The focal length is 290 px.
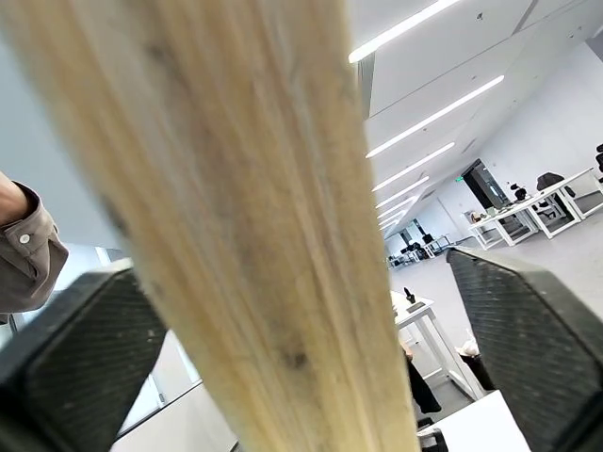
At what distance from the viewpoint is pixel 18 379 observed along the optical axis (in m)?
0.048

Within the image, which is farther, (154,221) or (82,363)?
(82,363)

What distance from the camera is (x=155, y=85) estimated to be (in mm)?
32

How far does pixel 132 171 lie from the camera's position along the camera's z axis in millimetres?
36

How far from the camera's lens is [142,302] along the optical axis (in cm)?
7.3

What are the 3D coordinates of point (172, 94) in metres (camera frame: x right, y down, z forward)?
(-0.016, -0.016, 0.032)

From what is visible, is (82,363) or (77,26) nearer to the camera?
(77,26)

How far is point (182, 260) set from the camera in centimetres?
4.2

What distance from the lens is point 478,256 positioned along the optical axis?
8.2 cm

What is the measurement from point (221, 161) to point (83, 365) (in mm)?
56

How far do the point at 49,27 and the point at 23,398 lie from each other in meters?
0.058

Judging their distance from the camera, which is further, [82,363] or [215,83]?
[82,363]

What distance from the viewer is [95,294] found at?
2.44 inches

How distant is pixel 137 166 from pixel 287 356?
3.9 cm

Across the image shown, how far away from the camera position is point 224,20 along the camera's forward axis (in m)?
0.031

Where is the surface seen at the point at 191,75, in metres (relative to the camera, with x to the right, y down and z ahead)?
(-0.014, -0.018, 0.032)

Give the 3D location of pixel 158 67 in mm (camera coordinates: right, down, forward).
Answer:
(-17, -19, 31)

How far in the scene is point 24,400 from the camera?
4.9 cm

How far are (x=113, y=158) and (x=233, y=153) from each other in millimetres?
14
